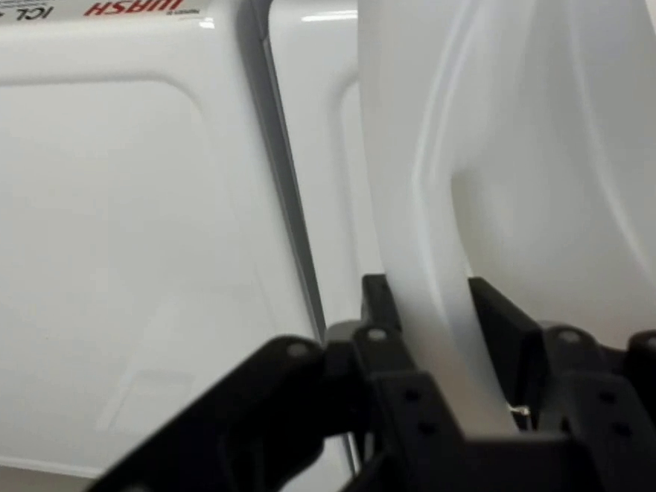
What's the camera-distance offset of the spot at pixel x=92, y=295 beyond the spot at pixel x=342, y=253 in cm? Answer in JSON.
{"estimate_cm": 10.1}
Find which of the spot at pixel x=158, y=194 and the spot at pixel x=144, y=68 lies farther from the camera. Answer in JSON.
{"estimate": "spot at pixel x=158, y=194"}
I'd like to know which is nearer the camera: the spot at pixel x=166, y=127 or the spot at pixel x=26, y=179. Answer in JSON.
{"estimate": "spot at pixel x=166, y=127"}
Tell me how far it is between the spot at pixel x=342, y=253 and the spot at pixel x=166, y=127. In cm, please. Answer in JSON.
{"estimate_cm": 14.5}
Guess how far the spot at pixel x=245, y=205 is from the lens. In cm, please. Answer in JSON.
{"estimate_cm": 37.7}
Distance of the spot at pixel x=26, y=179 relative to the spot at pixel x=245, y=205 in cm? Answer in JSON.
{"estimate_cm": 17.0}
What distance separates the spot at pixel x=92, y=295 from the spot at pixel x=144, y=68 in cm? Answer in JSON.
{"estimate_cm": 24.9}
